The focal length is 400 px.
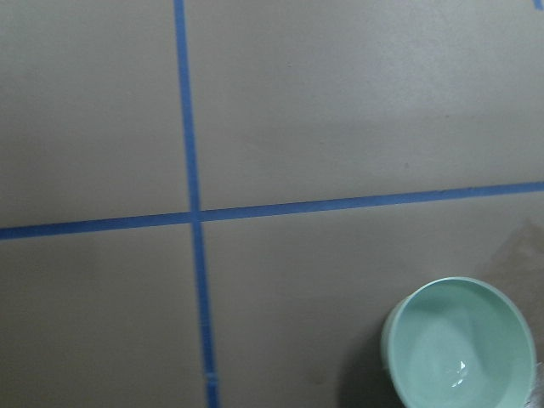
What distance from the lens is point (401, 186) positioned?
374 mm

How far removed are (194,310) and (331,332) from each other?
0.118 meters

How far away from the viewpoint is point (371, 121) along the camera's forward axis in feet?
1.261

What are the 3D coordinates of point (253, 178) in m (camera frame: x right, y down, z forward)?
(-0.017, -0.026, 0.360)

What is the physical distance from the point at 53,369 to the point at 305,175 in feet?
0.859

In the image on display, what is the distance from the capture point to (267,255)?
34.7 centimetres

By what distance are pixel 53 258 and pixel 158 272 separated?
8.6cm

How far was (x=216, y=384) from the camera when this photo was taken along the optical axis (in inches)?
12.58

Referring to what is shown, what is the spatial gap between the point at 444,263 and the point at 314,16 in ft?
0.900

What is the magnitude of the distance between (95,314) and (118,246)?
56 millimetres

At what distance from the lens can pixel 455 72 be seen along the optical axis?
40.7cm

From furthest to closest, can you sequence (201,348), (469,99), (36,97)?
(469,99) → (36,97) → (201,348)

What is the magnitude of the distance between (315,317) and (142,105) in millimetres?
245

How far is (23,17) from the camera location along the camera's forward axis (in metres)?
0.365

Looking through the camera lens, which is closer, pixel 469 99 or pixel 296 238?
pixel 296 238

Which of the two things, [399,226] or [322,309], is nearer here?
[322,309]

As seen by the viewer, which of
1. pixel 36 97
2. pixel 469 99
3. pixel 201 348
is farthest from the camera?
pixel 469 99

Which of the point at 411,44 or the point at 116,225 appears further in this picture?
the point at 411,44

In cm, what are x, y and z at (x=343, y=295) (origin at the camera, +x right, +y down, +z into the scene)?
(6.3, 7.8, 34.7)

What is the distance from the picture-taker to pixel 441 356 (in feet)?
1.110

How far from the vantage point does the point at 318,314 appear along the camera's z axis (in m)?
0.341

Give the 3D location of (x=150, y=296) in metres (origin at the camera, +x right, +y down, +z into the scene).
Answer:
(-0.101, 0.075, 0.328)

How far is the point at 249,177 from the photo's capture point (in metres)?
0.359
